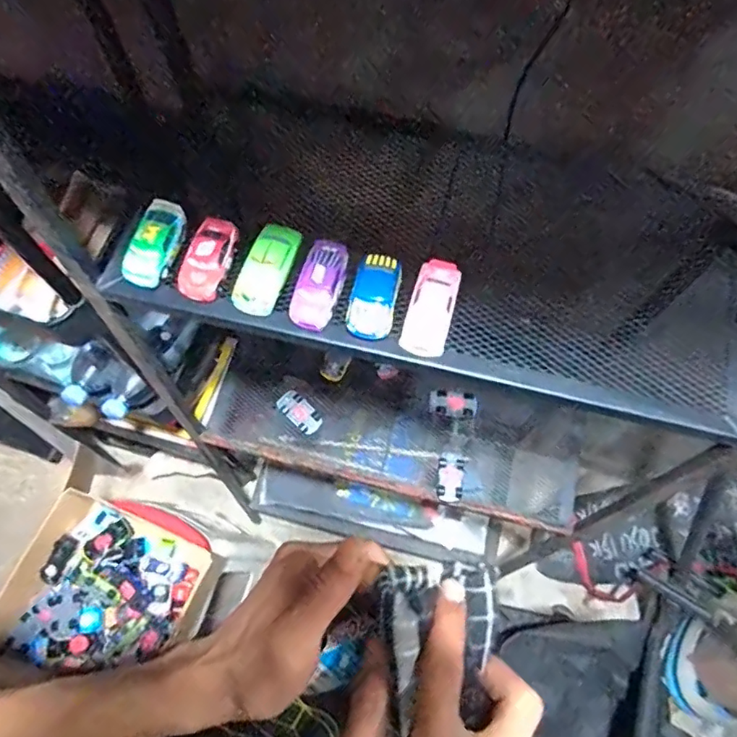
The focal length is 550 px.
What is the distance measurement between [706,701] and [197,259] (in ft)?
4.784

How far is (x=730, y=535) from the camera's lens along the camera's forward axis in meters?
1.052

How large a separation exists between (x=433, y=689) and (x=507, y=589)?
49.43 inches

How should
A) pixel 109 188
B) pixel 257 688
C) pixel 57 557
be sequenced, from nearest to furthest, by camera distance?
1. pixel 257 688
2. pixel 109 188
3. pixel 57 557

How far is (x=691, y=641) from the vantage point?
1262 mm

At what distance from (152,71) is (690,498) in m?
1.184

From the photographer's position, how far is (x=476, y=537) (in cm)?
122.0

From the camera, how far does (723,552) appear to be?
1.055 meters

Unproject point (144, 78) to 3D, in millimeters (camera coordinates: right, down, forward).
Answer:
(-224, -290, 565)

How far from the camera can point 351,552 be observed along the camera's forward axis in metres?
0.249

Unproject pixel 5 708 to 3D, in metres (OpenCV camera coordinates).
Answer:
(-0.192, 0.180, 0.287)

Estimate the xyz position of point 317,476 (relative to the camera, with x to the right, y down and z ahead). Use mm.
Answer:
(-107, 227, 1147)

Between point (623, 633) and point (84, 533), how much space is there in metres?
0.883

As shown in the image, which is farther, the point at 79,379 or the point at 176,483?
the point at 176,483

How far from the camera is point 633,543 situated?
1217 mm

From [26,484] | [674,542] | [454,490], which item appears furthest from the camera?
[26,484]

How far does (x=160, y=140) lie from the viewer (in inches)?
24.36

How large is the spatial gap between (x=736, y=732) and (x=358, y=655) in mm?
1491

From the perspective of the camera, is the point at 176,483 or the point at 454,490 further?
the point at 176,483

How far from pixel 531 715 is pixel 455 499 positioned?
53.8 cm

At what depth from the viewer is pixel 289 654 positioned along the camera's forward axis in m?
0.238

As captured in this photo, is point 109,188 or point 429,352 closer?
point 429,352

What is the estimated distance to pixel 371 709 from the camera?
247 mm
